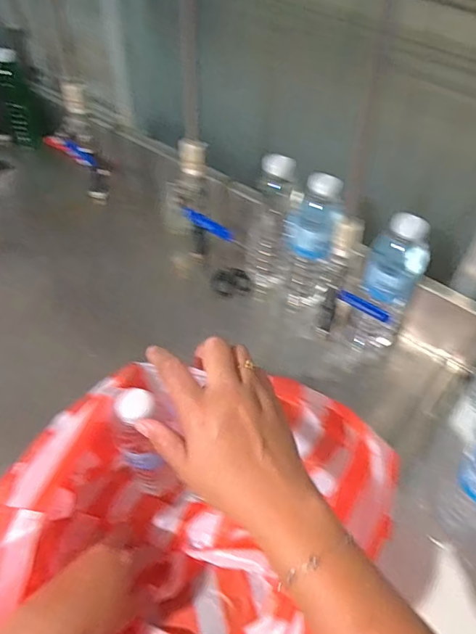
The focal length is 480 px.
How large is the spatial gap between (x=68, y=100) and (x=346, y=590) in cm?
76.0

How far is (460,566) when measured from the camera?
546 mm

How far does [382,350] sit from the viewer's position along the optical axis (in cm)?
68.6

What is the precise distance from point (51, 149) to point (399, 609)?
1.113 meters

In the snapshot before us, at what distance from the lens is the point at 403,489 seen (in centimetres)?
59.0

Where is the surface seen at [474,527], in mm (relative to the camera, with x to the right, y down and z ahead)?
(278, 247, 566)

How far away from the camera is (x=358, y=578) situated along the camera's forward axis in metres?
0.278

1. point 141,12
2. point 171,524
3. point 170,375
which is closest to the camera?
point 170,375

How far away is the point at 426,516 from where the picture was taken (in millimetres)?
575

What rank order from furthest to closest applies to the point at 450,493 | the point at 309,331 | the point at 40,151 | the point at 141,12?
the point at 40,151
the point at 141,12
the point at 309,331
the point at 450,493

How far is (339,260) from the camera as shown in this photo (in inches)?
24.09

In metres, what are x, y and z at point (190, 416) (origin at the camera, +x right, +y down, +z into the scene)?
(-0.032, 0.068, 0.329)

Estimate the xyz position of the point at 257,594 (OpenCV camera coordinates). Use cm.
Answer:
(1.9, 28.1, 48.9)

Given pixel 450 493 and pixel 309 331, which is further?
pixel 309 331

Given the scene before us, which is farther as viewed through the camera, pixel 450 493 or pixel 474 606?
pixel 450 493

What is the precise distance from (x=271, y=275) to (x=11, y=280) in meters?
0.753

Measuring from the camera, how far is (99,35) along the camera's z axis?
87.5cm

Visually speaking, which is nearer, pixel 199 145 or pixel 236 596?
pixel 236 596

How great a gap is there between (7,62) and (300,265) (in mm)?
740

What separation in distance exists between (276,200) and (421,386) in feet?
1.048

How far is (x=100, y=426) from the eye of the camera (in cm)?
45.6

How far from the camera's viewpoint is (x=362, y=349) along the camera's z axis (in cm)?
69.8

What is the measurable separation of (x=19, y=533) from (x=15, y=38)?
111.4 centimetres
